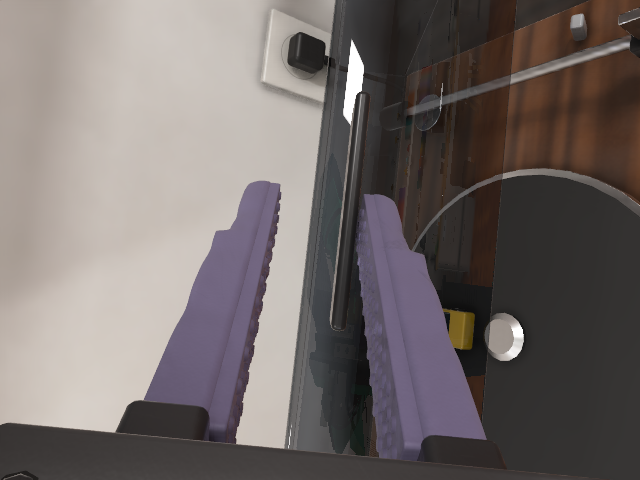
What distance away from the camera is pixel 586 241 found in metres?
0.304

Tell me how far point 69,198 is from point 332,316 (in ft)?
1.174

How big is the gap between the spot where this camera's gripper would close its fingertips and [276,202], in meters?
0.022

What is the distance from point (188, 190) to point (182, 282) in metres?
0.092

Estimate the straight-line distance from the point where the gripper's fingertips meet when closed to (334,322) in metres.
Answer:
0.039

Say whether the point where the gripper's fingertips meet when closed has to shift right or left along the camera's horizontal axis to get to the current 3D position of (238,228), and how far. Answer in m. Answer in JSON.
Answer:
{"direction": "left", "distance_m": 0.021}

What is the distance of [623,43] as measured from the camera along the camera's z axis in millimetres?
280

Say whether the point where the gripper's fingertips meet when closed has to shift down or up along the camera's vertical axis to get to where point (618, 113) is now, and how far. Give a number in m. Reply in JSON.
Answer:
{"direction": "up", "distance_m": 0.071}

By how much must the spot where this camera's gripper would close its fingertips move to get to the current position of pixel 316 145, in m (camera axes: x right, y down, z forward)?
(-0.004, -0.100, 0.403)

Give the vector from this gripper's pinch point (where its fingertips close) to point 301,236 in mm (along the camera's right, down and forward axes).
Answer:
(-21, 6, 392)

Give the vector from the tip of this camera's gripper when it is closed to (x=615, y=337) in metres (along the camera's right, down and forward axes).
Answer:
(0.171, 0.066, 0.114)

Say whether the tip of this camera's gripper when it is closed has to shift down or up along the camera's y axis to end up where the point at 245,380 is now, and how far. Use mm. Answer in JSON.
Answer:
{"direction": "down", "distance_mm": 38}

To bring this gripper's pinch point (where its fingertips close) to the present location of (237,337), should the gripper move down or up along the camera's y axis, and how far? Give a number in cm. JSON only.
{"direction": "down", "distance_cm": 2.9}

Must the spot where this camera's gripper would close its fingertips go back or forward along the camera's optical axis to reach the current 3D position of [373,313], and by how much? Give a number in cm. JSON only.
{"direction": "back", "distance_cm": 5.0}

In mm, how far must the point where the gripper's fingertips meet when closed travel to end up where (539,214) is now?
223

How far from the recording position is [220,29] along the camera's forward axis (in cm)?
50.7

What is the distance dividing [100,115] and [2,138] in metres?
0.080

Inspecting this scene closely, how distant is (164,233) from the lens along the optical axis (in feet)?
1.558

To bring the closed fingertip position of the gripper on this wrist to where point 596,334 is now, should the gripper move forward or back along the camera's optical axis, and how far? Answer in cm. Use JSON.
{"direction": "forward", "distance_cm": 12.3}

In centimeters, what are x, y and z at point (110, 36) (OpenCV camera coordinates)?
(-19.2, -18.7, 44.9)
